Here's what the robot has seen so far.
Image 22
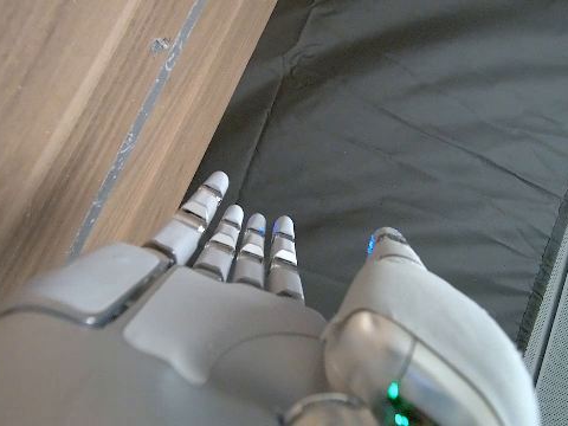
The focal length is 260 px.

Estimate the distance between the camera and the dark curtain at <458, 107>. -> 64.8 cm
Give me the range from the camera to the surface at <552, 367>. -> 63.2 cm
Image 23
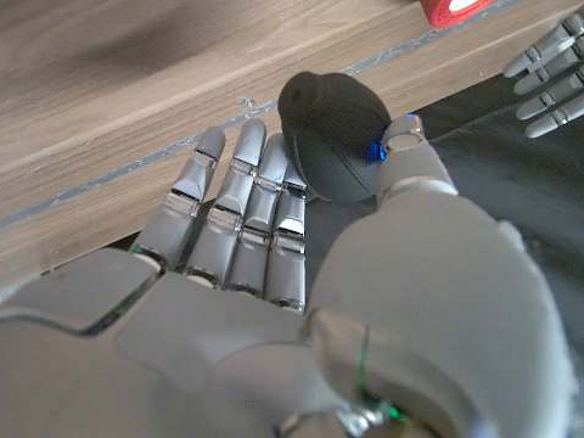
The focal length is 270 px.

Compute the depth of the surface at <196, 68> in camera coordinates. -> 22.9 cm
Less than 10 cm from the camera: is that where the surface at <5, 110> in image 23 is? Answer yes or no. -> no
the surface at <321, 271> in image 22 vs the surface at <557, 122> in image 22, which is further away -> the surface at <557, 122> in image 22
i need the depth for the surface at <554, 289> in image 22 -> 64.0 cm
